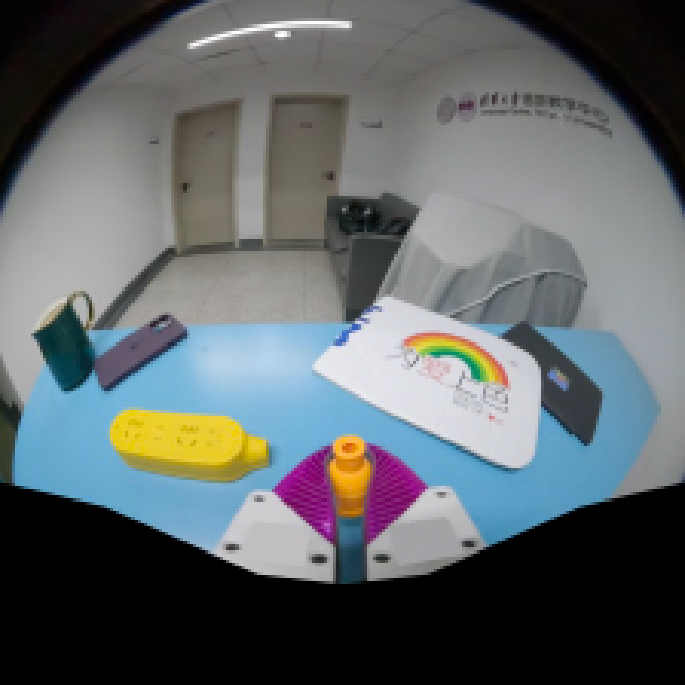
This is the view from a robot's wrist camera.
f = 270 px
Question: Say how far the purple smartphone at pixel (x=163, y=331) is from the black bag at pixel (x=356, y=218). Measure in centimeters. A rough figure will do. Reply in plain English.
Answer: As the crow flies, the purple smartphone at pixel (x=163, y=331) to the black bag at pixel (x=356, y=218) is 238 cm.

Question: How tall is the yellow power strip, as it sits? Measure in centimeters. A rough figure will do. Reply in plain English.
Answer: As it sits, the yellow power strip is 3 cm tall.

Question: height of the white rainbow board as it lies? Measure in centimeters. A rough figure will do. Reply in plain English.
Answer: In this pose, the height of the white rainbow board is 2 cm.

